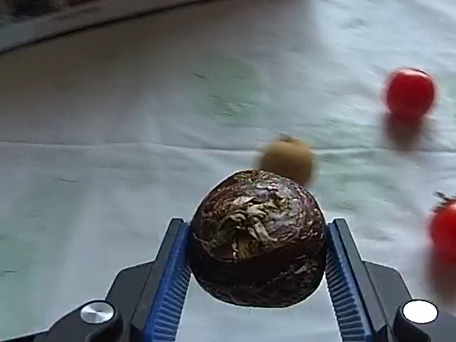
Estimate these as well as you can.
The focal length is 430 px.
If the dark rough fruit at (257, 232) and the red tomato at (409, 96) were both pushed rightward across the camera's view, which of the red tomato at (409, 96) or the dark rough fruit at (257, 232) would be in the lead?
The red tomato.
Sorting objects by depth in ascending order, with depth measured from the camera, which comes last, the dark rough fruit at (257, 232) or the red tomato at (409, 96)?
The red tomato.
